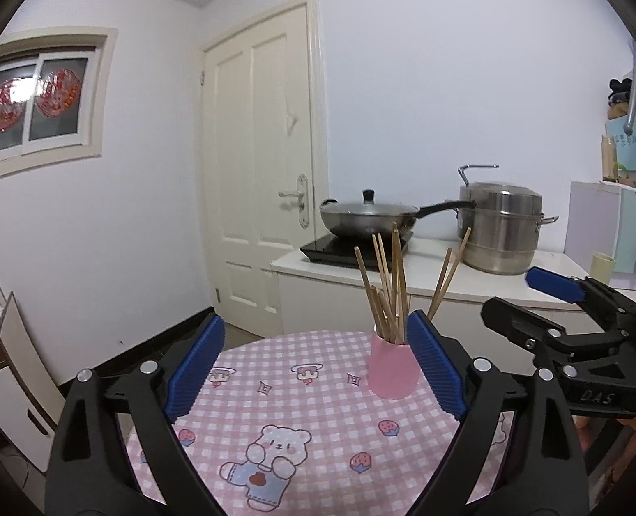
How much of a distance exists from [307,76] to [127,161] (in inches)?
42.78

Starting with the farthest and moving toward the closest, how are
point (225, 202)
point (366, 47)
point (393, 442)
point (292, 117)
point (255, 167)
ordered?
point (225, 202) → point (255, 167) → point (292, 117) → point (366, 47) → point (393, 442)

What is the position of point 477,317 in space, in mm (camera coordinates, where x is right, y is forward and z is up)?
(360, 483, -139)

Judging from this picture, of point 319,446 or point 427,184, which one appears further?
point 427,184

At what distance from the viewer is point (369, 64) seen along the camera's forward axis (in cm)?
82.4

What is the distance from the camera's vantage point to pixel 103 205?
99.2 centimetres

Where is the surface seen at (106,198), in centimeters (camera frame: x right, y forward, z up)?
(-115.8, 100.1, 30.5)

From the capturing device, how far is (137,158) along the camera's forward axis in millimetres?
1118

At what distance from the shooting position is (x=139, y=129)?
1078 millimetres

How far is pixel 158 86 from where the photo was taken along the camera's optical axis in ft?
3.546

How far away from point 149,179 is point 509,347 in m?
1.788

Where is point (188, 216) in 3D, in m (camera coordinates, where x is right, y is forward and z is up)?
(-0.857, 1.519, 0.265)

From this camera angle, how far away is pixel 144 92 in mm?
1022

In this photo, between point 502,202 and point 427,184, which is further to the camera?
point 427,184

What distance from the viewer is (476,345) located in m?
0.497

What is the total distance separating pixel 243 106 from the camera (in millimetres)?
1176

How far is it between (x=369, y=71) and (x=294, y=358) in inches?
42.22

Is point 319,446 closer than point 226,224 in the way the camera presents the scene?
Yes

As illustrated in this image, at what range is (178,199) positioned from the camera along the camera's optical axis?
1.427m

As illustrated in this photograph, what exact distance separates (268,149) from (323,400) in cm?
116.1

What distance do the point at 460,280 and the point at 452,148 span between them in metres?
0.552

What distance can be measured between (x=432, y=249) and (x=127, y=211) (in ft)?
5.018

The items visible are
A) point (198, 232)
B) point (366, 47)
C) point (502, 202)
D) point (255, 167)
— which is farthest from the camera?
point (198, 232)
